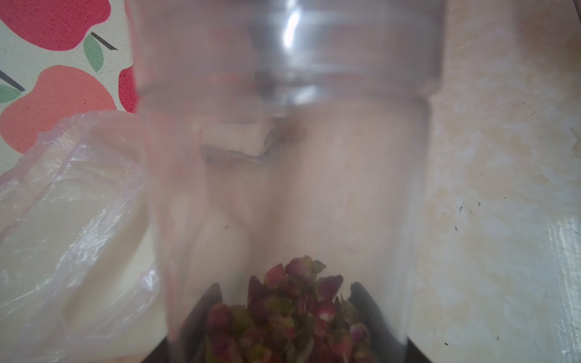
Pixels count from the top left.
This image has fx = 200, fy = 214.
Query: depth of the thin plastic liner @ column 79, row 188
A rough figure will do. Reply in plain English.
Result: Estimated at 152 mm.
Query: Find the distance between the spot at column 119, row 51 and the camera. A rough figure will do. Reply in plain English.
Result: The depth is 472 mm.
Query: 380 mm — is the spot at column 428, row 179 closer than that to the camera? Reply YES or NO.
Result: YES
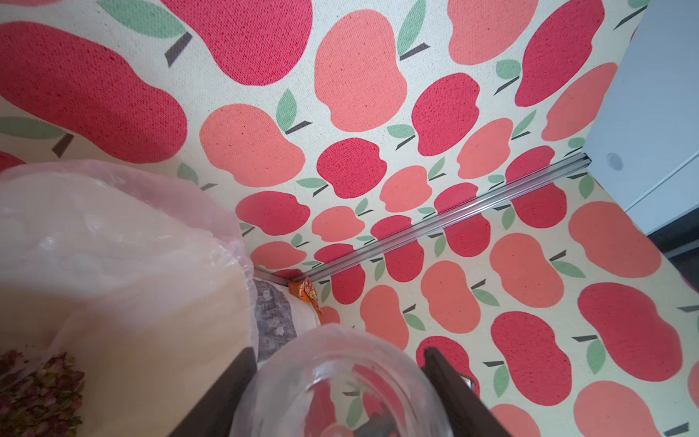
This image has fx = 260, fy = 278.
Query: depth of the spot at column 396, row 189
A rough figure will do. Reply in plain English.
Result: Estimated at 651 mm.
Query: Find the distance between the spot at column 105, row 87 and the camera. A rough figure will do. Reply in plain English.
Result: The depth is 281 mm.
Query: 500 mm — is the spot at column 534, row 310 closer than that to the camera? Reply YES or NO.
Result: NO
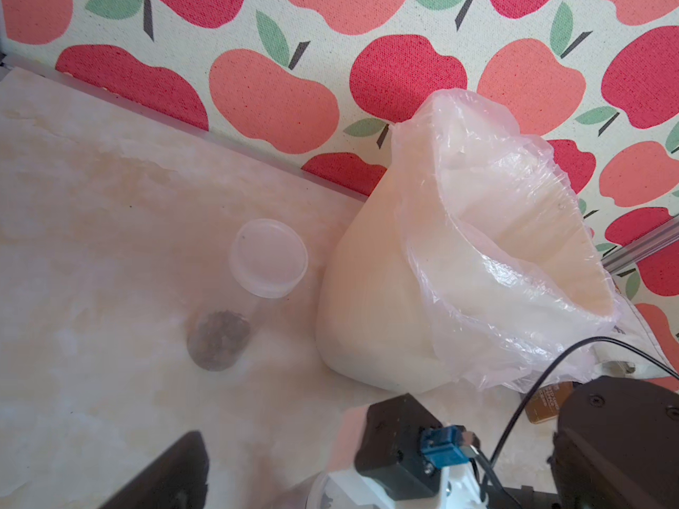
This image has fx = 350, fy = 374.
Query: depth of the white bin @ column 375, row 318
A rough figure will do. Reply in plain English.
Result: Estimated at 327 mm.
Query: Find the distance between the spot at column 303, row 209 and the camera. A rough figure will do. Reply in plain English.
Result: The depth is 546 mm.
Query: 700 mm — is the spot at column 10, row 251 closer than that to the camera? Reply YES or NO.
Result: YES
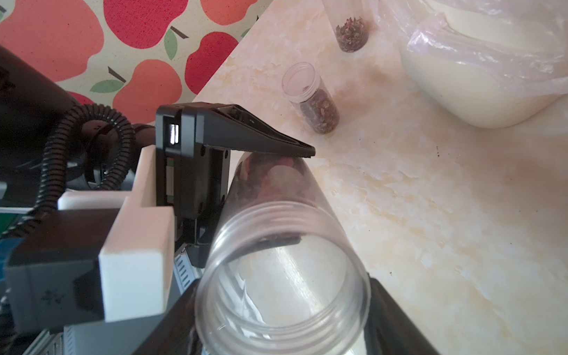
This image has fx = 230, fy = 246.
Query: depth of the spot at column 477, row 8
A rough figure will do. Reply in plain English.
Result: Estimated at 128 mm.
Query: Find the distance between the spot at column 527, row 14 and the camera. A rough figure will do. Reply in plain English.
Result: The depth is 116 mm.
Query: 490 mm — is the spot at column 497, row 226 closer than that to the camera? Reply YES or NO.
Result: YES
